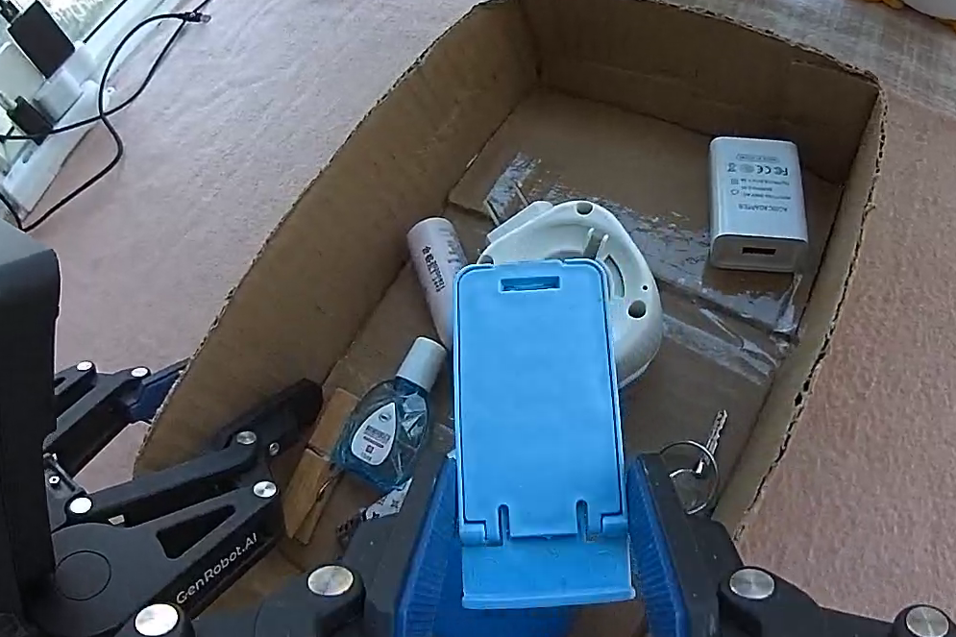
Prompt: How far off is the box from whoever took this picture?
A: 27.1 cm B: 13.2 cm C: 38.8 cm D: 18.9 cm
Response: A

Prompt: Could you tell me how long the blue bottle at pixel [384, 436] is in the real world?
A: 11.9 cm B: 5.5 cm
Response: B

